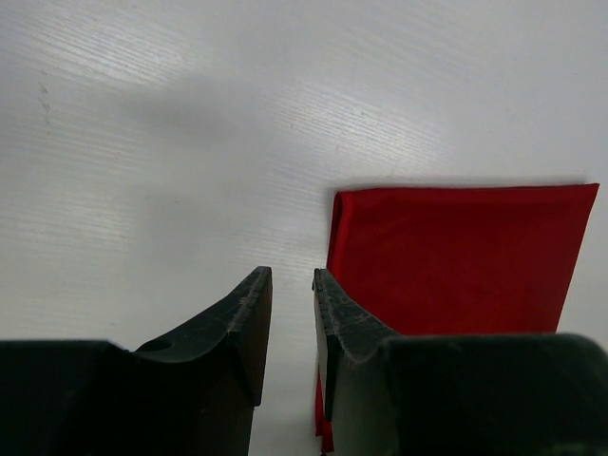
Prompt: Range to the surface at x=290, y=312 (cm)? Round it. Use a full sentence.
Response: The z-distance from the camera to the surface at x=290, y=312 is 28 cm.

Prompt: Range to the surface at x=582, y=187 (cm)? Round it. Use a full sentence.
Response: The z-distance from the camera to the surface at x=582, y=187 is 32 cm.

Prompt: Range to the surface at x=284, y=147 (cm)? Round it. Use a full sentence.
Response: The z-distance from the camera to the surface at x=284, y=147 is 24 cm.

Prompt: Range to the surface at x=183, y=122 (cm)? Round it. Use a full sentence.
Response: The z-distance from the camera to the surface at x=183, y=122 is 22 cm.

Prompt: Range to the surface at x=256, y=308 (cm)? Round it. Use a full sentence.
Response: The z-distance from the camera to the surface at x=256, y=308 is 11 cm.

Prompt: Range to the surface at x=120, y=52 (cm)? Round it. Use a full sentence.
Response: The z-distance from the camera to the surface at x=120, y=52 is 20 cm.

